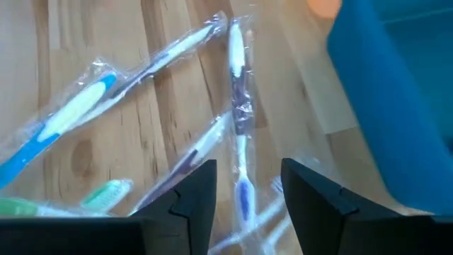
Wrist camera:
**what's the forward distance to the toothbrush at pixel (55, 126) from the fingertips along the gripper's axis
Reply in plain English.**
The axial distance from the jaws to the toothbrush at pixel (55, 126) is 0.063 meters.

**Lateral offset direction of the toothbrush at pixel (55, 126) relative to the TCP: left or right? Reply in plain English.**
With respect to the fingers, the toothbrush at pixel (55, 126) is located on the left.

